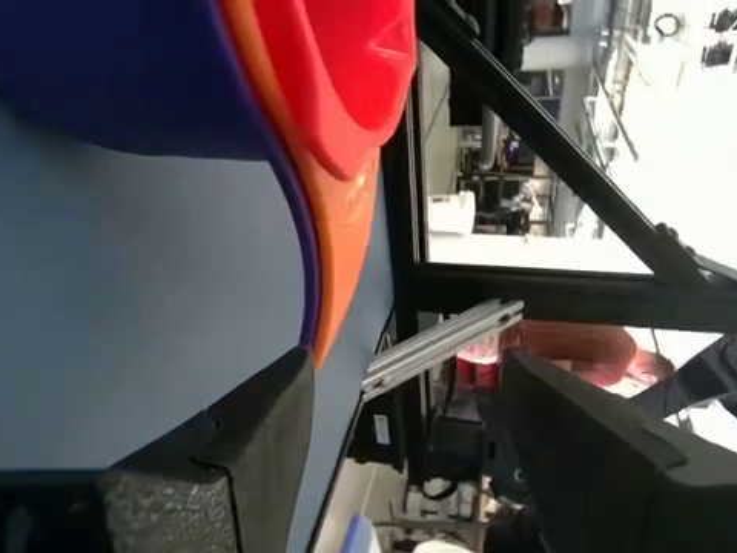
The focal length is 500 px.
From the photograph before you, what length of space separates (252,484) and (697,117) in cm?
328.2

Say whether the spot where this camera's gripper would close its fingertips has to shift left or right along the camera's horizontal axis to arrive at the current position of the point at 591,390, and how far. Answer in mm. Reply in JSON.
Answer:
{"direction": "right", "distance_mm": 28}

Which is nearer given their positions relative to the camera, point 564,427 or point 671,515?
point 671,515

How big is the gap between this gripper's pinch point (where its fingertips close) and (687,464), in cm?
5.8

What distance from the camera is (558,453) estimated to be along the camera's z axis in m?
0.080

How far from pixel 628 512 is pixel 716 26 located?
343.3cm

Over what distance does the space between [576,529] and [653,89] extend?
10.775ft

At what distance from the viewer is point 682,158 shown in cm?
269.5

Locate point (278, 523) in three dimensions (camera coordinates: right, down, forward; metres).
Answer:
(-0.014, 0.039, 0.077)

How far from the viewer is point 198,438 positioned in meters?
0.065

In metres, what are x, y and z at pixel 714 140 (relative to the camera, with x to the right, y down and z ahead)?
(1.827, -0.717, 2.623)

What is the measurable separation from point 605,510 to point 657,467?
13mm

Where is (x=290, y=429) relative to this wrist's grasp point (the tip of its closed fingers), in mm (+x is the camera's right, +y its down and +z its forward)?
(-22, 5, -28)

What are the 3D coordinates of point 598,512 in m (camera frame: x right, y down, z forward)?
(0.032, 0.033, 0.069)

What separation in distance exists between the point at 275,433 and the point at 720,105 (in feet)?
10.860

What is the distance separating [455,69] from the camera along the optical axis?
0.338 metres

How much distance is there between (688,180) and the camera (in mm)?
2679

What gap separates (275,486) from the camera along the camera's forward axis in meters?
0.074

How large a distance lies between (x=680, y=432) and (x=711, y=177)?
314.2 cm

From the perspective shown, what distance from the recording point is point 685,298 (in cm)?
36.8

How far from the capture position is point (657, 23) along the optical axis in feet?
8.969

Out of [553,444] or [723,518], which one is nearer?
[723,518]

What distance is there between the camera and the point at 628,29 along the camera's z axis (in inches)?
109.49

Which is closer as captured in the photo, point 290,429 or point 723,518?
point 723,518
